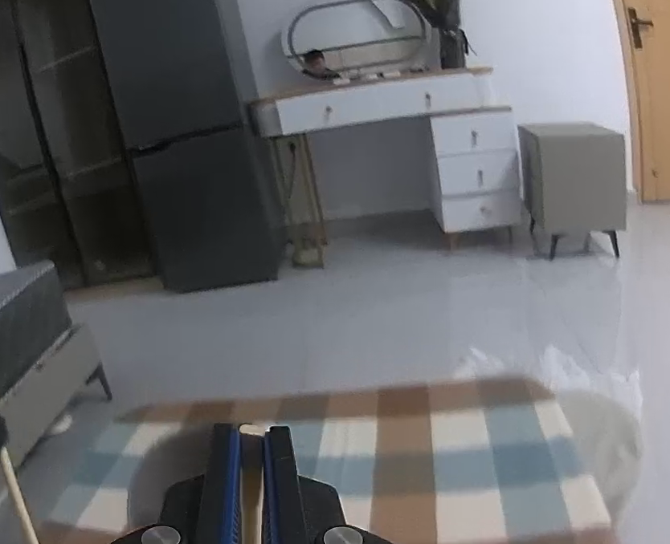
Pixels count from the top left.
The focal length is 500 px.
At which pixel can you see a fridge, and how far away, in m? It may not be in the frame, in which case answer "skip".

(184, 116), 1.69 meters

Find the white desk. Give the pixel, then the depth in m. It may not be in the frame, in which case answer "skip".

(384, 103), 1.74 meters

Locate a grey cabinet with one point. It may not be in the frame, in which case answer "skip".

(573, 180)

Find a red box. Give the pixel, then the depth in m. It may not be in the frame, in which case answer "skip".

skip

